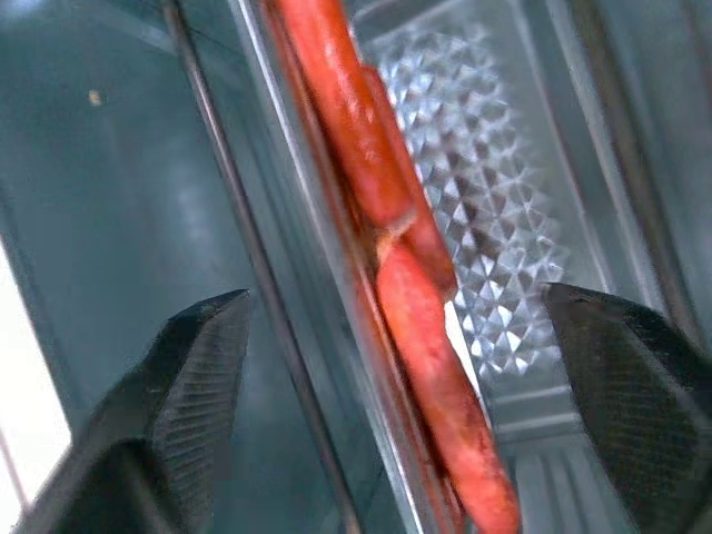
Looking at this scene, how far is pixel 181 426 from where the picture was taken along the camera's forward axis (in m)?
0.063

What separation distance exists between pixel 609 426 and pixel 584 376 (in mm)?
11

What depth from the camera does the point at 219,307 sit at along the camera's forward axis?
0.086 metres

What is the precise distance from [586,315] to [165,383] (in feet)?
0.240

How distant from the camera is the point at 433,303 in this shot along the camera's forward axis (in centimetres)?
13.1

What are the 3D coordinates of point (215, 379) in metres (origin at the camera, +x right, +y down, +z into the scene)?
(-0.023, 0.019, 0.074)

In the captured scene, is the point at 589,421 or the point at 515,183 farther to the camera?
the point at 515,183

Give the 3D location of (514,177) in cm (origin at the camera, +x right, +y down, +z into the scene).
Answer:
(11.7, -6.4, 31.3)

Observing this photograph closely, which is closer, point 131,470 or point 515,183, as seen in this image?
point 131,470

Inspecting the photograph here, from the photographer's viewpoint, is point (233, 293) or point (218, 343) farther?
point (233, 293)

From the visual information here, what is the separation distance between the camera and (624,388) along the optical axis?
7.0 centimetres

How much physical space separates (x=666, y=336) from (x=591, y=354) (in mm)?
14

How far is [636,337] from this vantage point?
6.9 cm

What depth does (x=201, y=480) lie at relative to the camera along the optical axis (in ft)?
0.226

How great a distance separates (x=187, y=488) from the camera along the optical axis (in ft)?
0.212

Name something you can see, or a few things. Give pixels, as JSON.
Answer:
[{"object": "wire rack", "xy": [259, 256]}, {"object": "sausage tray", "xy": [490, 221]}]

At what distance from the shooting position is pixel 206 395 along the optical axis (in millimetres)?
70

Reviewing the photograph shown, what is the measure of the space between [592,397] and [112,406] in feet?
0.265
